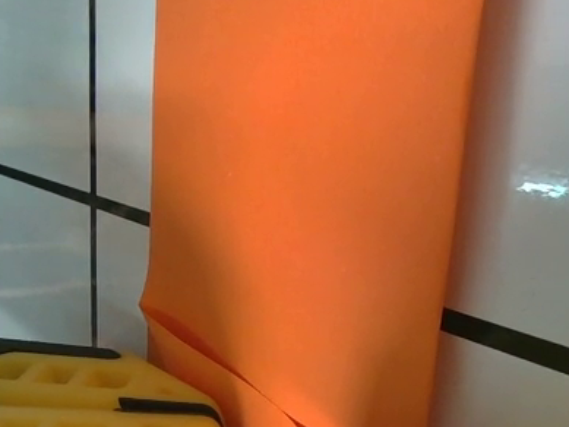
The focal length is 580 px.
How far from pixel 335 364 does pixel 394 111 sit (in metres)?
0.048

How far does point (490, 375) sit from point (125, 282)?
115 mm

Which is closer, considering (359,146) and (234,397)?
(359,146)

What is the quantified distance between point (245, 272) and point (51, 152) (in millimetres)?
104

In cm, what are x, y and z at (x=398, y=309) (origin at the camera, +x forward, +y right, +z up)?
(9.6, 1.9, -1.6)

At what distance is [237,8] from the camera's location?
121mm

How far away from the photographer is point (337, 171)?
104 millimetres

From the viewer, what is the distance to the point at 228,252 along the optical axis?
0.424 feet

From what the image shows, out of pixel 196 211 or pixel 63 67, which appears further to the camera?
pixel 63 67

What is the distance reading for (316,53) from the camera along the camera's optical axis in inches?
4.15

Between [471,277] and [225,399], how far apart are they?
0.073m

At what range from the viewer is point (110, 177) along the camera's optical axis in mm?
171

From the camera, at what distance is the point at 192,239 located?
0.140 m

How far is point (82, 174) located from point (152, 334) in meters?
0.057

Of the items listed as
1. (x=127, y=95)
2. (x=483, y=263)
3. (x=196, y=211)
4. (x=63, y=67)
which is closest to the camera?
(x=483, y=263)

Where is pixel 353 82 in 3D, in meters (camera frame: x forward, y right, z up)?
(0.100, 0.012, 0.022)

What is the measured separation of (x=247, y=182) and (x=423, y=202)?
0.043 meters

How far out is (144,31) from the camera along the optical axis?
15.3cm

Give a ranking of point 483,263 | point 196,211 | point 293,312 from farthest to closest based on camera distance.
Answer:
point 196,211 → point 293,312 → point 483,263

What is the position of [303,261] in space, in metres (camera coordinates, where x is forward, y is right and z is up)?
(0.112, 0.004, -0.009)

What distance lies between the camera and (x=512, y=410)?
0.271 feet

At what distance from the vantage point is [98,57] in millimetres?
171

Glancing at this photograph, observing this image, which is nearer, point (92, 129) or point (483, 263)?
point (483, 263)
